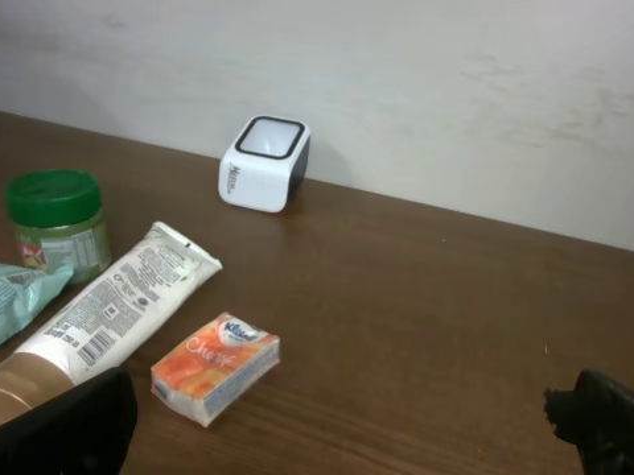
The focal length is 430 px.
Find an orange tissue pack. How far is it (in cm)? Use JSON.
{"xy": [214, 364], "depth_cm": 28.3}
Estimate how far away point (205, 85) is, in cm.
63.0
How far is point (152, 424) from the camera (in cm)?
26.9
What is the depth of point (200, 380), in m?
0.27
